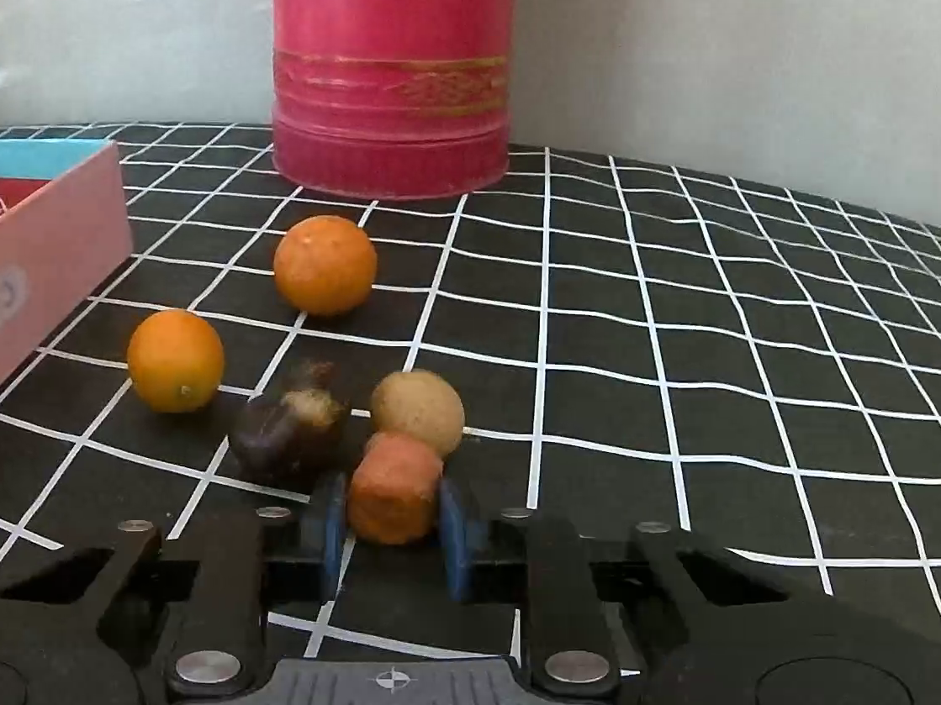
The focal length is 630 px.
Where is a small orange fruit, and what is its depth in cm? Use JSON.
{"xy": [176, 355], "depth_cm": 18.2}
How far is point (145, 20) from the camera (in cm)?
45.1
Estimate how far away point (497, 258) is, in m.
0.288
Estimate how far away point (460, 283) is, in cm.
26.8
